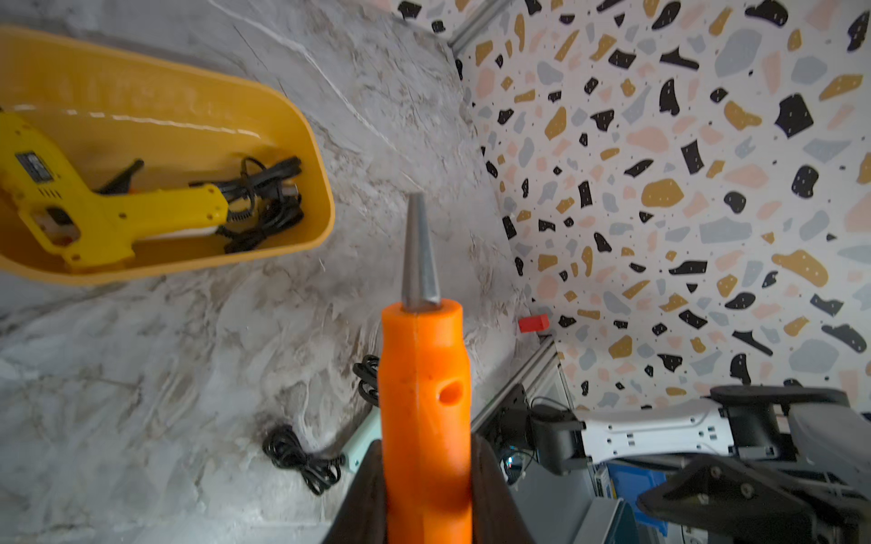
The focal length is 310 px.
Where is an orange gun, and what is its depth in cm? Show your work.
Pixel: (424, 371)
Edge pixels: (378, 369), (470, 368)
Size in pixels = sqrt((470 - 378)**2 + (369 - 368)**2) = 92 px
Physical size ~ 2.0 cm
Depth = focal length * physical size / size in pixels = 310 * 2.0 / 92 = 6.7 cm
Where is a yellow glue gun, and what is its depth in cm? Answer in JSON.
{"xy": [116, 218], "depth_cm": 22.4}
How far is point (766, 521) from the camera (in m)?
0.175
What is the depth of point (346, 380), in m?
0.384
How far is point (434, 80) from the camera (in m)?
0.647
